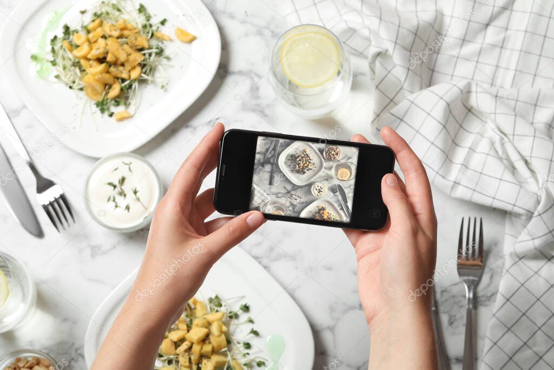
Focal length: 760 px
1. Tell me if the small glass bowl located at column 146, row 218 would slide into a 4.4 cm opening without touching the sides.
No.
